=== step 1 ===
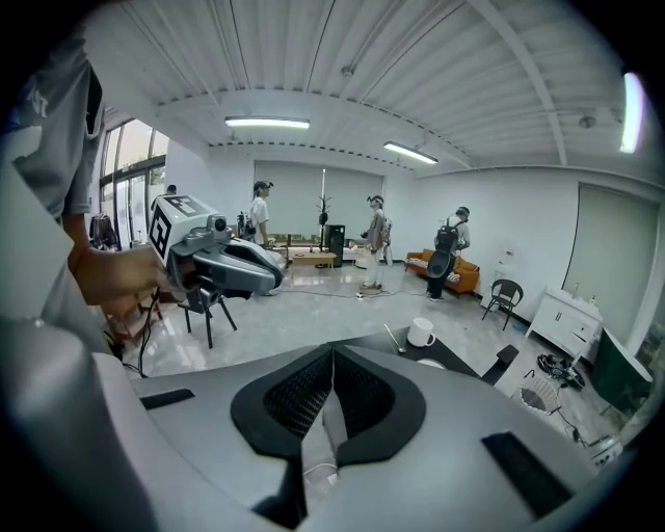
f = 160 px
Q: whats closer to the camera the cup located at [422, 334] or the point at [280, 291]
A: The cup located at [422, 334] is closest.
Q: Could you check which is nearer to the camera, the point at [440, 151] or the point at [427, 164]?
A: The point at [440, 151], it seems.
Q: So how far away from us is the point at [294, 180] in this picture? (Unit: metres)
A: It's roughly 3.51 m from the lens.
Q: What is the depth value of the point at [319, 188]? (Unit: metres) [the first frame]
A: That's 3.72 m.
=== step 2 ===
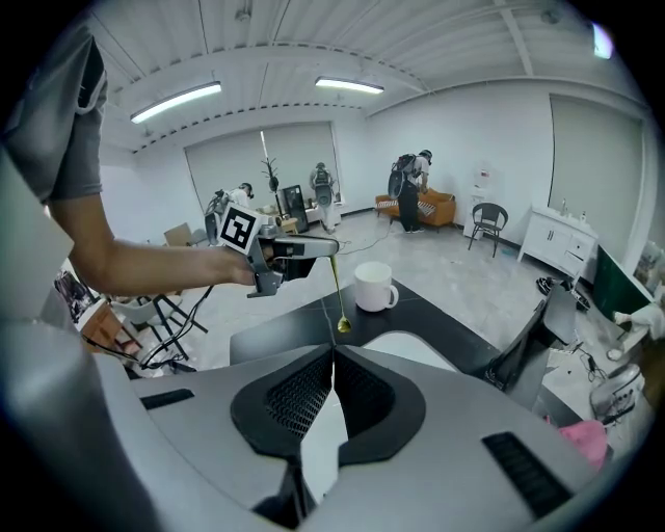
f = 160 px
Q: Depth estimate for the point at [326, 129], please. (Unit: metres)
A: I'd estimate 3.14 m.
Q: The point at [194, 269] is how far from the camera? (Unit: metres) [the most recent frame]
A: 0.22 m.
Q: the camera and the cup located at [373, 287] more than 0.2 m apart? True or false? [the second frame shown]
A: true
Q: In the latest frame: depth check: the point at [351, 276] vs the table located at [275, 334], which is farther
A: The more distant is the point at [351, 276].
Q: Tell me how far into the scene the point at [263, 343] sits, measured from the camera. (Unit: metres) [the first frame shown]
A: Approximately 1.38 m.
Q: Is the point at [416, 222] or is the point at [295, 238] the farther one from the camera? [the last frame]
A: I think the point at [416, 222].
